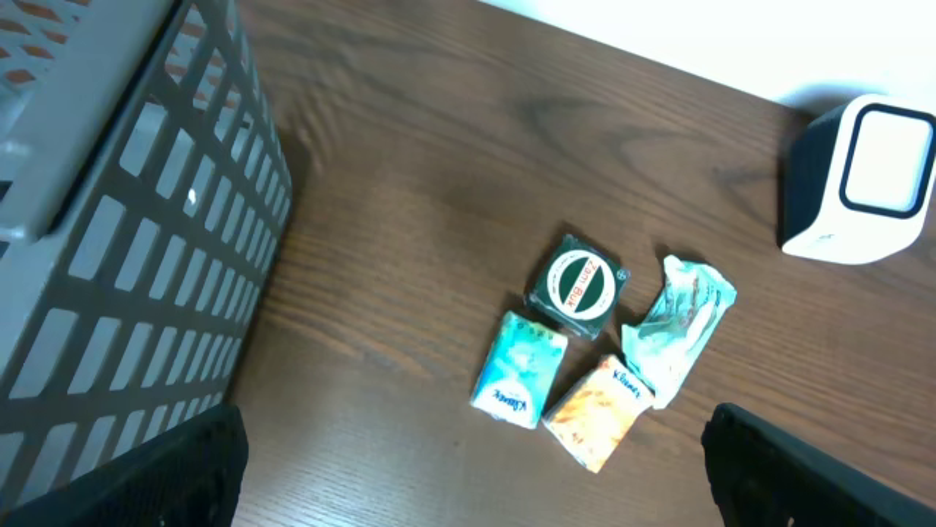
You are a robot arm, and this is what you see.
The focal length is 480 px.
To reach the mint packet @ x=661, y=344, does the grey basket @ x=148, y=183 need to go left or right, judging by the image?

right

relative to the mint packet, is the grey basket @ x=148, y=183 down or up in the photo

up

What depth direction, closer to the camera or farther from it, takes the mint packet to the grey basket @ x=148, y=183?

closer

